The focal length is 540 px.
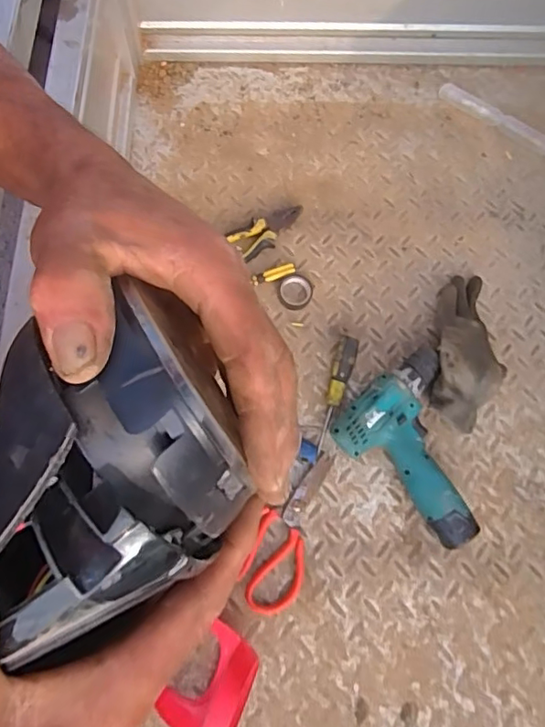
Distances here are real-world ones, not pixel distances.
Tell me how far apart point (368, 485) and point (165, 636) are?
1.873 ft

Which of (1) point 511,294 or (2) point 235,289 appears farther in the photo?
(1) point 511,294

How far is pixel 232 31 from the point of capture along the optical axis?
32.66 inches

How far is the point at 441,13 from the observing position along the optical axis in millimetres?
831

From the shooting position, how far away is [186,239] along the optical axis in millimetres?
206

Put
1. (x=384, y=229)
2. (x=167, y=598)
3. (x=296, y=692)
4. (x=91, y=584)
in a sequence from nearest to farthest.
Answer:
(x=91, y=584)
(x=167, y=598)
(x=296, y=692)
(x=384, y=229)

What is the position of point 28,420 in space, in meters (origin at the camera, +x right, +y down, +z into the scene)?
(-0.082, 0.016, 0.183)

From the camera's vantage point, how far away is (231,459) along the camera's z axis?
0.198 m

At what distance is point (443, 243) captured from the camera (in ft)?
2.788

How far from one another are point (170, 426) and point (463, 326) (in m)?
0.674

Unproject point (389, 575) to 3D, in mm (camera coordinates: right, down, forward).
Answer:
(132, 234, 755)

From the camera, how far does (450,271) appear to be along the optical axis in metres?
0.840

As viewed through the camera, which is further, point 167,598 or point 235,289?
point 167,598

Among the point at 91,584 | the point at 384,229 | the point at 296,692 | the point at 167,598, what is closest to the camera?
the point at 91,584

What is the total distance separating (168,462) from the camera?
0.183m

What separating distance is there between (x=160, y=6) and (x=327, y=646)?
923 mm

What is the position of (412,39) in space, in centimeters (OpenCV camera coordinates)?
(24.8, -57.1, 87.1)

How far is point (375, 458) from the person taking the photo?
2.548 feet

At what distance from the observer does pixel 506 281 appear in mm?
848

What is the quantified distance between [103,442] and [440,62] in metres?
0.990

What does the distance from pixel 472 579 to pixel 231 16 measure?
879mm

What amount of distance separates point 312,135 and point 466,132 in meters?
0.265

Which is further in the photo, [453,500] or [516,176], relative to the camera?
[516,176]
